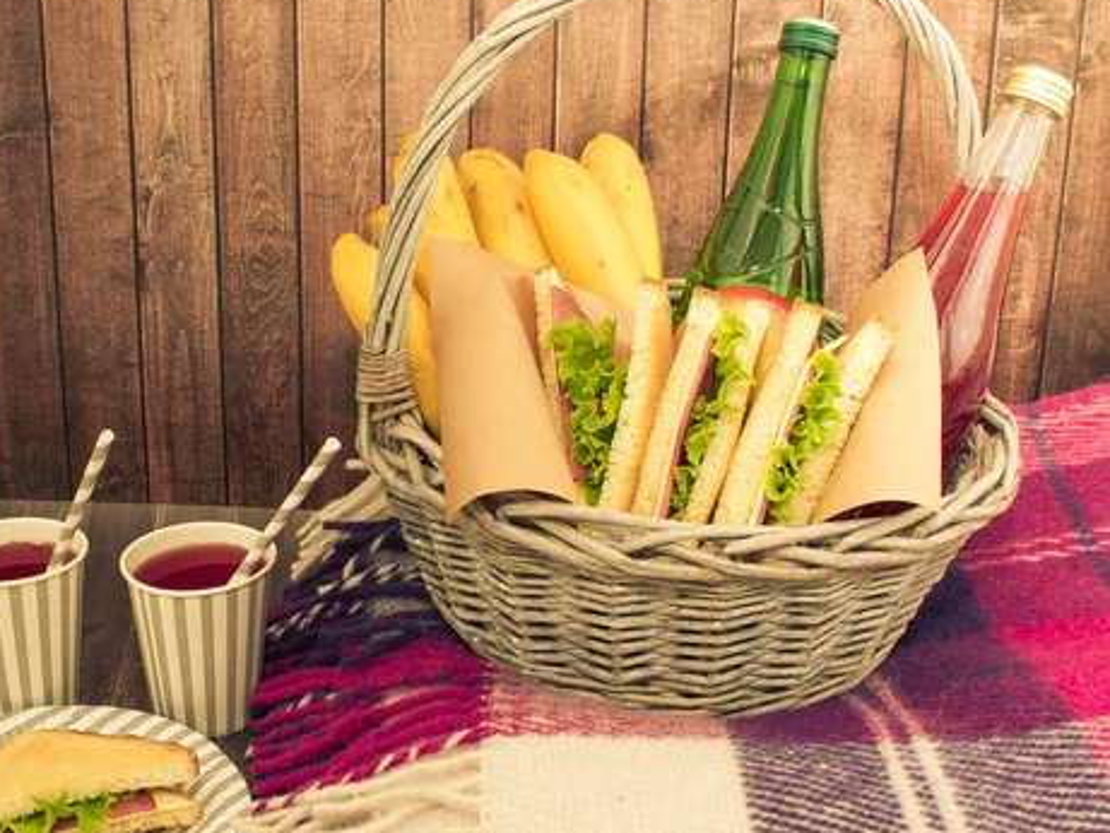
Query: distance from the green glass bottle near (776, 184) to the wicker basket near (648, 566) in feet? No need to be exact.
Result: 1 ft
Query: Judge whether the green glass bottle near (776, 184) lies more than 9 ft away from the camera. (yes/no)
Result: no
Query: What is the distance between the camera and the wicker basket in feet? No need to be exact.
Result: 4 ft
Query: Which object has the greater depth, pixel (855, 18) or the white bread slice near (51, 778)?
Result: pixel (855, 18)
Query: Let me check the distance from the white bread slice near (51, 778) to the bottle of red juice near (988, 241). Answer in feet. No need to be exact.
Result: 2 ft
